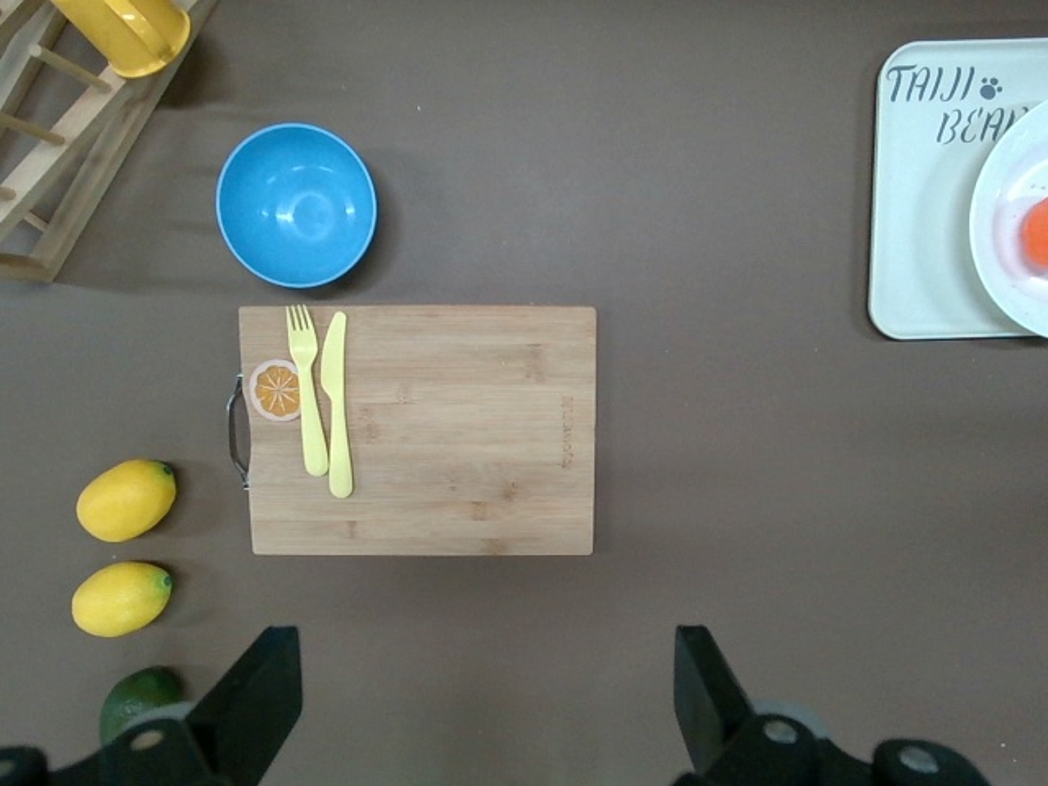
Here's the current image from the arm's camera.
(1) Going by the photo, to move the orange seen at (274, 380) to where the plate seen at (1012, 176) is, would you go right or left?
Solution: Right
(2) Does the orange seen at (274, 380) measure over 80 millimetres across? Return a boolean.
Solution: False
